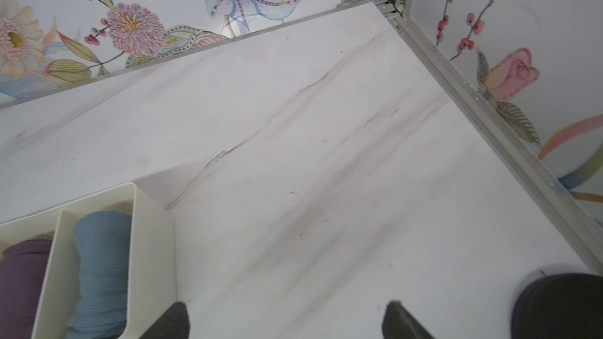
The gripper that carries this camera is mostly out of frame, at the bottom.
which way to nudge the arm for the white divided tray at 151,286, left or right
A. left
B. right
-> A.
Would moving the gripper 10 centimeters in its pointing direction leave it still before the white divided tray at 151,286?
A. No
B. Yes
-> A.
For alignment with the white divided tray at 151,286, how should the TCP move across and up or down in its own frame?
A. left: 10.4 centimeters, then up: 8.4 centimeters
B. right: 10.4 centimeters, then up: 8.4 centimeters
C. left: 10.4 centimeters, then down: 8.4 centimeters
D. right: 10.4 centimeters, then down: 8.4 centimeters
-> C.
